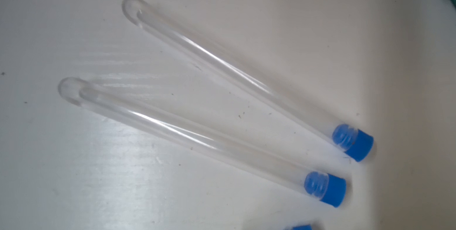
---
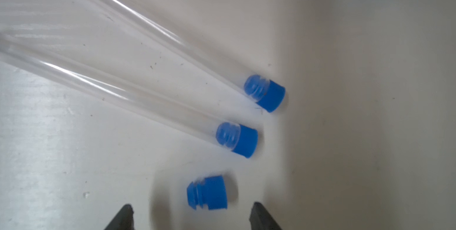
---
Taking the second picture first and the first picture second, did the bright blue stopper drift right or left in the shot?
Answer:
right
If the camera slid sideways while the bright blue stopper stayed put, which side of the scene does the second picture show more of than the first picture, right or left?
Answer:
right
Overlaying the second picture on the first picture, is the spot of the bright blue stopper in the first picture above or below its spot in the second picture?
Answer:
below
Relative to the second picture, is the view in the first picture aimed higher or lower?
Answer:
higher
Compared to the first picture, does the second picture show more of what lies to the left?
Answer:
no
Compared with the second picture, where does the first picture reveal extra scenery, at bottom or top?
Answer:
top
